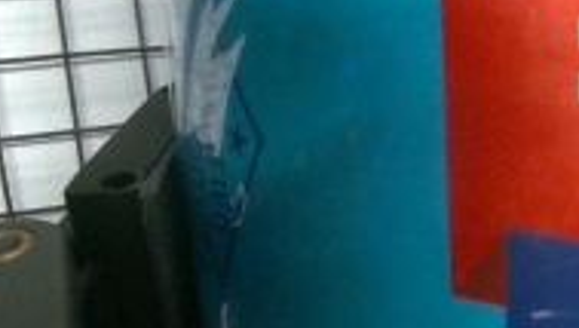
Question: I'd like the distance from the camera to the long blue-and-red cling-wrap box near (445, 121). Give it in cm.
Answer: Close to 5.6 cm.

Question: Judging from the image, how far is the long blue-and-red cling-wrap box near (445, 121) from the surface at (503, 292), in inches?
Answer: Approximately 0.6 in.

